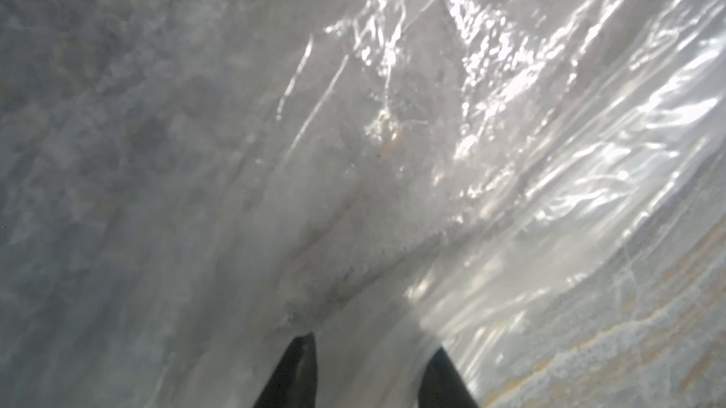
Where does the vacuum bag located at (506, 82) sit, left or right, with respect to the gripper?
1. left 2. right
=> 2.
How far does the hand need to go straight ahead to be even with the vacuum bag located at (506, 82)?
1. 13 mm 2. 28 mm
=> 2.
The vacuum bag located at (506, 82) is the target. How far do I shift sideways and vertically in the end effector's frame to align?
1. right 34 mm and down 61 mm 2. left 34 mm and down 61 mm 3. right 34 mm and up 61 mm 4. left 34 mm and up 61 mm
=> 3.
